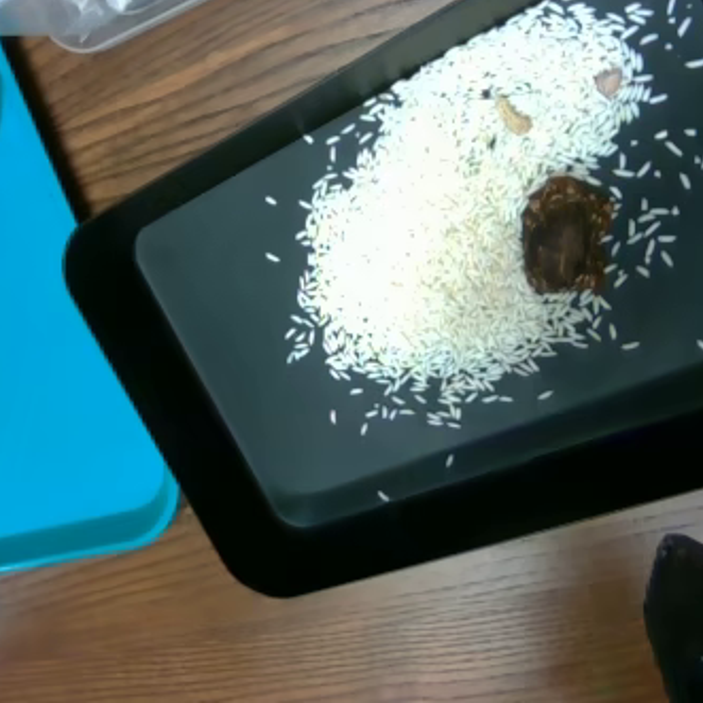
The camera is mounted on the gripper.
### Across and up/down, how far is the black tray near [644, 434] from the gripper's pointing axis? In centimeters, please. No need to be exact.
Right 13 centimeters; down 9 centimeters.

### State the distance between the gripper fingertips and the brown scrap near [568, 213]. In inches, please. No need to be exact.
8 inches.

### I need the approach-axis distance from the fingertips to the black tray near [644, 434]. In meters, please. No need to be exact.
0.16 meters.

